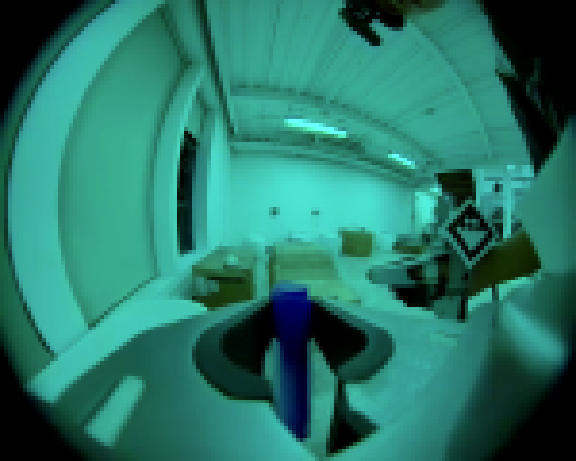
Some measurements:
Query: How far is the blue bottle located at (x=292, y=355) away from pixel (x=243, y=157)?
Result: 11.2 ft
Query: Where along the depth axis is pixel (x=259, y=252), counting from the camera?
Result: 8.6 ft
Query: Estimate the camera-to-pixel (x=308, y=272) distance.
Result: 3.4 ft
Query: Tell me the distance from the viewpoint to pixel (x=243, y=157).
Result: 9.2 ft
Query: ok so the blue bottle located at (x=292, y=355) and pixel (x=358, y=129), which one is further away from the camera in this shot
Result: pixel (x=358, y=129)
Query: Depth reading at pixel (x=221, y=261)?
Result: 3.6 ft
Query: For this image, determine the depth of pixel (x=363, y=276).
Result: 6.6 ft
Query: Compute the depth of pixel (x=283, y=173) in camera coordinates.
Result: 10.0 ft
